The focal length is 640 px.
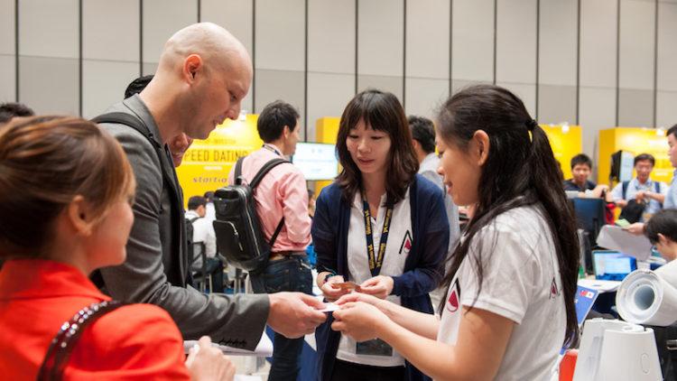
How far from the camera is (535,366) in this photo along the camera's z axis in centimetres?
140

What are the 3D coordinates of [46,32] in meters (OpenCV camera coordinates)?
(-4.59, -2.49, 10.00)

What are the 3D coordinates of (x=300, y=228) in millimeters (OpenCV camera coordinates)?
(-213, 213, 3541)

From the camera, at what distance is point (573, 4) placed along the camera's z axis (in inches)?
506

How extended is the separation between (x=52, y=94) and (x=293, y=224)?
7.95 m

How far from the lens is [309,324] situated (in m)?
1.72

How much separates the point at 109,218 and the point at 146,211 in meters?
0.43

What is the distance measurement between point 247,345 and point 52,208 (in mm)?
806

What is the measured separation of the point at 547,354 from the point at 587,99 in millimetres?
12668

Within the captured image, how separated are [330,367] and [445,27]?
10758mm

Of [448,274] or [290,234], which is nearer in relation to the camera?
[448,274]

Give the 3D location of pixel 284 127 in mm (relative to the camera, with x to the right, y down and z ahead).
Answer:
(-328, -383, 3889)

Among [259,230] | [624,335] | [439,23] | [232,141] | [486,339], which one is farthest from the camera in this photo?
[439,23]

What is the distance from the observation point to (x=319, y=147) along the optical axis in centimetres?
1013

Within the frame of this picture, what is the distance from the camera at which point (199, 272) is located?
6719 mm

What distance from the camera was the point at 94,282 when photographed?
1444 mm

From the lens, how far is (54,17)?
1003 cm

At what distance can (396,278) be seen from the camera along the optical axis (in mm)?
2309

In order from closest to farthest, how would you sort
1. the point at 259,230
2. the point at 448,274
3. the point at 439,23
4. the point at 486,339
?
1. the point at 486,339
2. the point at 448,274
3. the point at 259,230
4. the point at 439,23

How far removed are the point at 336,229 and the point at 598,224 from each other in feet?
17.6

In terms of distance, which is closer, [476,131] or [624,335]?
[476,131]

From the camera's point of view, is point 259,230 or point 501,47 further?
point 501,47

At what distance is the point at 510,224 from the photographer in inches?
53.9
